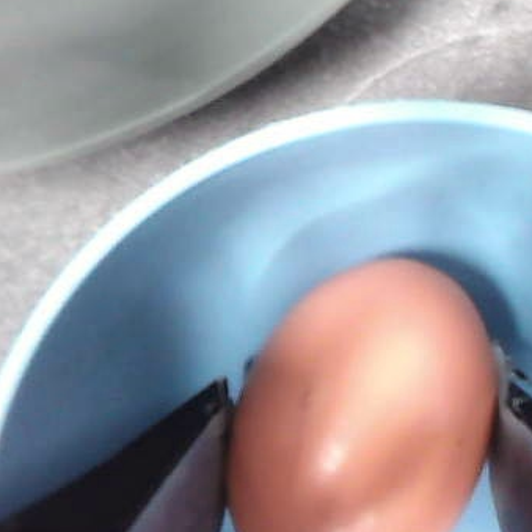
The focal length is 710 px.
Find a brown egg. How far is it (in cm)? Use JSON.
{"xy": [364, 418], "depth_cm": 10.5}
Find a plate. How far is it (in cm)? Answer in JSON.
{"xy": [36, 25], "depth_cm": 14.1}
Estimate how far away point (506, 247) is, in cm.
12.7
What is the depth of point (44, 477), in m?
0.100
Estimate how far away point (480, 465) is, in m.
0.117
